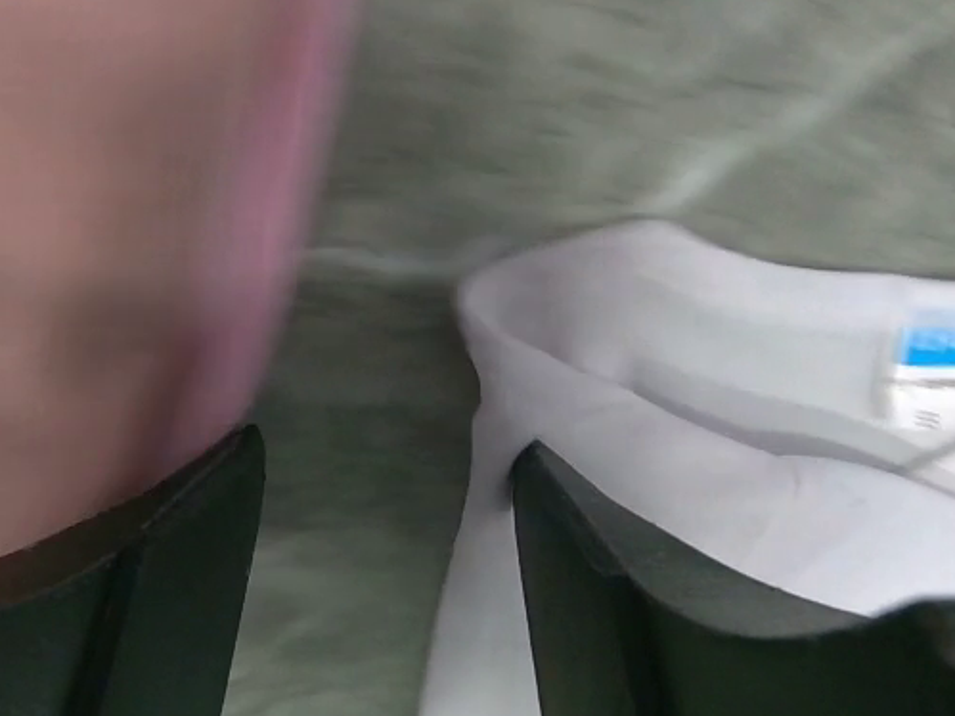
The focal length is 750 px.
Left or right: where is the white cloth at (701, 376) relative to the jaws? right
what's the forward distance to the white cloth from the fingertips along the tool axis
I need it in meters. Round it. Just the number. 0.03
